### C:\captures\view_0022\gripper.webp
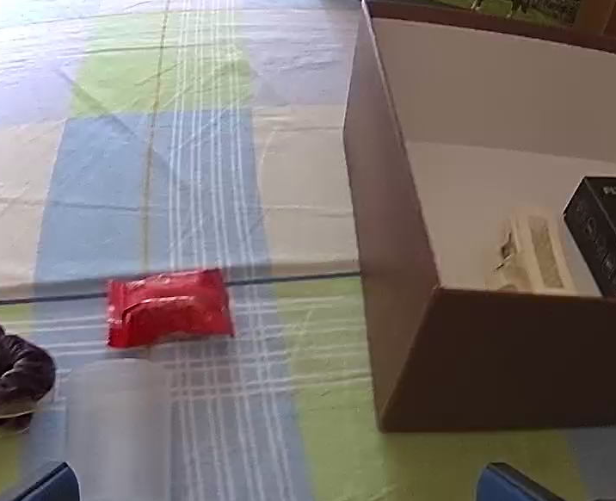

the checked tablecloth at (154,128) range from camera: 48.0 cm
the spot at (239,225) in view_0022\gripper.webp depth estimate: 42.0 cm
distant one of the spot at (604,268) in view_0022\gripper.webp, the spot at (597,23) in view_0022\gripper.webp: The spot at (597,23) in view_0022\gripper.webp
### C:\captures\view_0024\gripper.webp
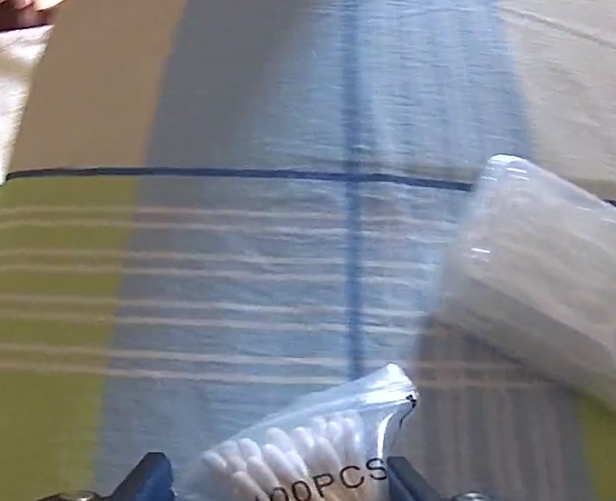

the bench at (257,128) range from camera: 24.0 cm
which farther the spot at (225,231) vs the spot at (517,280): The spot at (225,231)
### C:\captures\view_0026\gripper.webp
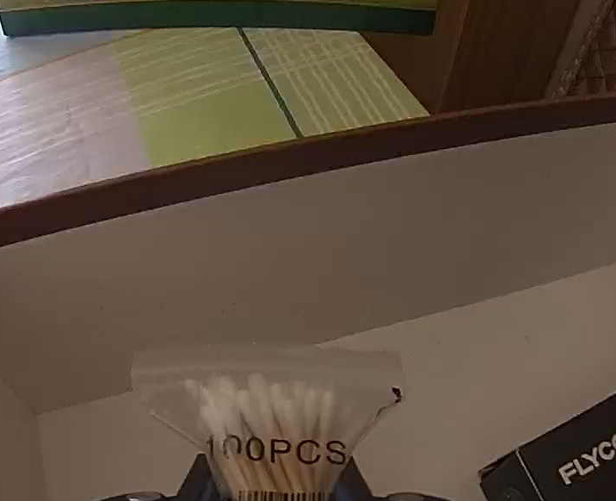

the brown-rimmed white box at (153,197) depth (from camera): 15.9 cm
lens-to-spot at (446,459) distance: 23.4 cm
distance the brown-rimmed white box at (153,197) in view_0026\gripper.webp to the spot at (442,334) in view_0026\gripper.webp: 15.1 cm
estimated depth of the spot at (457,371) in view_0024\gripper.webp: 19.3 cm
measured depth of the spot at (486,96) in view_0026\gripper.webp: 81.9 cm
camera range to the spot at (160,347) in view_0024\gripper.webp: 19.2 cm
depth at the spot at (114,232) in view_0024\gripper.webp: 21.3 cm
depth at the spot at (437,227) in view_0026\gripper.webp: 21.0 cm
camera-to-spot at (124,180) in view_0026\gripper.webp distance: 15.4 cm
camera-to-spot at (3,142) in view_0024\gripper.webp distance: 58.9 cm
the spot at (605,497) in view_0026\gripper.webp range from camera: 18.2 cm
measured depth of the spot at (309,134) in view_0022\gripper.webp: 49.2 cm
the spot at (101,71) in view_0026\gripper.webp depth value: 35.5 cm
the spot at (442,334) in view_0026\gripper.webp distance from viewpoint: 26.5 cm
